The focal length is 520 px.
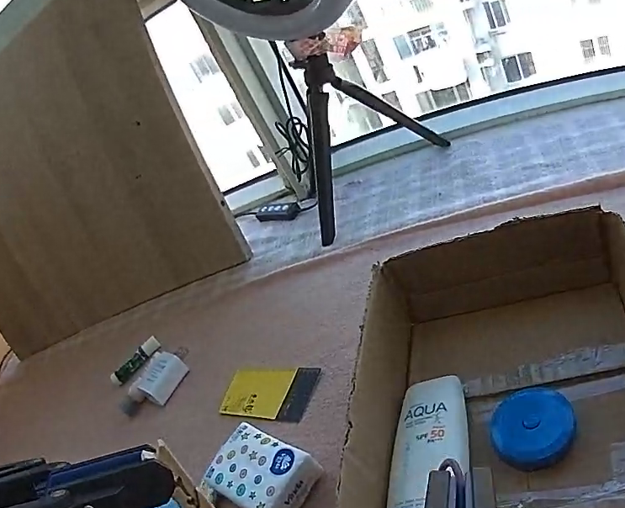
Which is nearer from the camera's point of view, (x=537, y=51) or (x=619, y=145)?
(x=619, y=145)

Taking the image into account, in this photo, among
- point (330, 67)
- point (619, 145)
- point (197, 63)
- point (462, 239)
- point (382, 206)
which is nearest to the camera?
point (462, 239)

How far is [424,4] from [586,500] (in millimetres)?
561

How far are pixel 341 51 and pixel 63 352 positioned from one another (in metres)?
0.59

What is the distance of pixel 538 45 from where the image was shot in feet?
1.86

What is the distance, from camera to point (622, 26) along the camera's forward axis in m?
0.52

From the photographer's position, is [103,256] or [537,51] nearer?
[537,51]

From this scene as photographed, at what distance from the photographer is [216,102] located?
2.267ft

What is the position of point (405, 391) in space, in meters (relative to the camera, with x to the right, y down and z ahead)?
(0.061, 0.091, 0.333)

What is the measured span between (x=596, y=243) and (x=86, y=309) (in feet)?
2.25

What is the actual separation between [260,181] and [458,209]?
348 millimetres

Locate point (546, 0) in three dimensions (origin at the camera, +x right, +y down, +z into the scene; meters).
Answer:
(0.252, -0.319, 0.529)

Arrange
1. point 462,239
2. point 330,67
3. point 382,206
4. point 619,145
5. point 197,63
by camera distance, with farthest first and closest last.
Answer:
point 197,63, point 382,206, point 330,67, point 619,145, point 462,239

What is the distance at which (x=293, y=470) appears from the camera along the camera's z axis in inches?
12.17

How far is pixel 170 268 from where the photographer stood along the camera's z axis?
658 mm

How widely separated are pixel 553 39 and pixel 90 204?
61.0 cm

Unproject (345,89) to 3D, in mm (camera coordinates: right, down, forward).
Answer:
(27, -177, 544)

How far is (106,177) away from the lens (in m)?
0.62

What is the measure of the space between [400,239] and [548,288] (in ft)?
0.59

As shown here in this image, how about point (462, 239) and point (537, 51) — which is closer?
point (462, 239)

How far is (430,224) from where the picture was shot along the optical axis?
1.590 ft

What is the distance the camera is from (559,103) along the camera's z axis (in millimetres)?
560

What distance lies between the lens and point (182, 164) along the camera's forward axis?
1.913 feet
